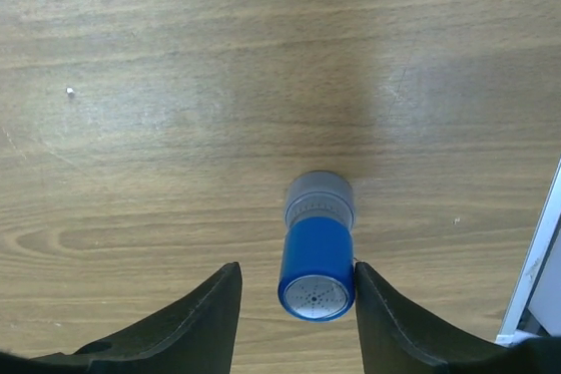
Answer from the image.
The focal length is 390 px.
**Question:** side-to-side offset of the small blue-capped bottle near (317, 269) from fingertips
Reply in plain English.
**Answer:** Best guess: 0.8 centimeters to the right.

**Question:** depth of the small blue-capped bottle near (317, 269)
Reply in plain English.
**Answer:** The small blue-capped bottle near (317, 269) sits about 13.2 centimeters away.

